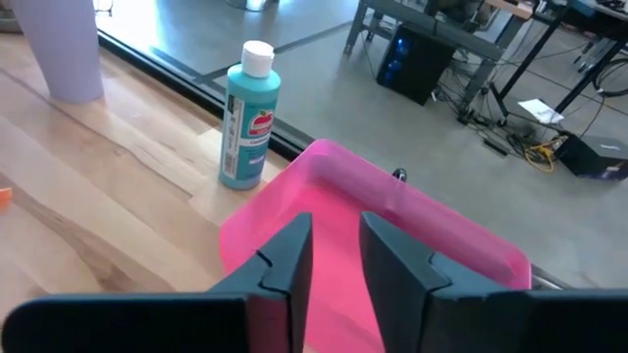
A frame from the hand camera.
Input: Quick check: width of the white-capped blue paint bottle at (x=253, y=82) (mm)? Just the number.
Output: 47
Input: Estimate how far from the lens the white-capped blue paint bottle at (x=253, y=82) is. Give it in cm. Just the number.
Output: 28.6
